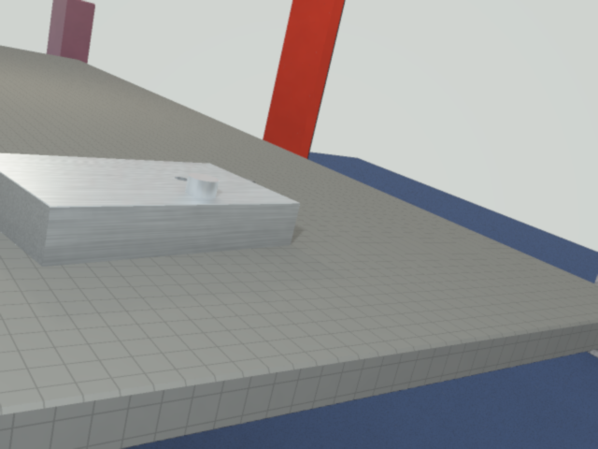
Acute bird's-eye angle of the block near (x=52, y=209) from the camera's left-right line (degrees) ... 46
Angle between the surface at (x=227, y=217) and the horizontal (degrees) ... 90
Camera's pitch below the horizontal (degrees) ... 14
